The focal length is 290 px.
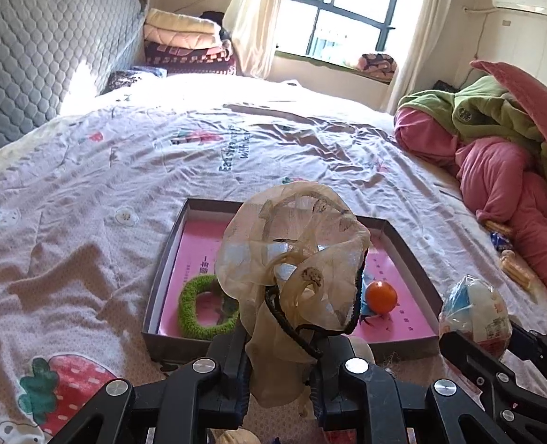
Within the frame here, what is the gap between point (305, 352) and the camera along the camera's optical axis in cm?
8.0

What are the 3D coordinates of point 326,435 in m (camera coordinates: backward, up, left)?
(-0.169, -0.157, -0.038)

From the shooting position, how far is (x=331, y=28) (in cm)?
295.8

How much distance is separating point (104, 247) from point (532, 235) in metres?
0.83

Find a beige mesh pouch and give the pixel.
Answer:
(295, 261)

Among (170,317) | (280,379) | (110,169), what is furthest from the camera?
(110,169)

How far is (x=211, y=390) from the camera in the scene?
70 mm

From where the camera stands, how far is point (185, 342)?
0.20m

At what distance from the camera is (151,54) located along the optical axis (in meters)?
1.53

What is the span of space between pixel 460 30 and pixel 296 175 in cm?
351.0

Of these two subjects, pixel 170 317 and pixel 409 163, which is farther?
pixel 409 163

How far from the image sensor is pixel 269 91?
1.32 meters

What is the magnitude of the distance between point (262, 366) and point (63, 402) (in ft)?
0.65

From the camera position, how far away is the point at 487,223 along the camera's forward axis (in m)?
0.59

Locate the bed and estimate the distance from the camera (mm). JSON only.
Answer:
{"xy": [53, 214], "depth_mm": 320}

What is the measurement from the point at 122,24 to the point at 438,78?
3.18m

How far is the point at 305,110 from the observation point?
1079 mm

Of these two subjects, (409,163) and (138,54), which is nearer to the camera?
(409,163)

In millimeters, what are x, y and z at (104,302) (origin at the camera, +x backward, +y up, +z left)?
(-253, -81, 175)
